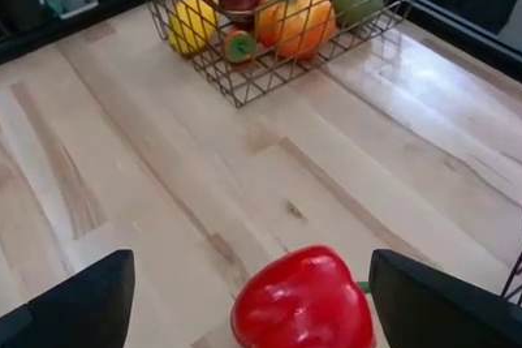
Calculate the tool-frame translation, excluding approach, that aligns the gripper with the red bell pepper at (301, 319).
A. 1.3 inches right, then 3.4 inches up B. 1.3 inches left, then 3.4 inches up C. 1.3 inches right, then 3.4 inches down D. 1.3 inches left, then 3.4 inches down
C.

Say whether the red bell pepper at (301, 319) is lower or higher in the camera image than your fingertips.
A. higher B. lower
B.

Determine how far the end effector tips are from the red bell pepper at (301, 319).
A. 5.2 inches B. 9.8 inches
A.

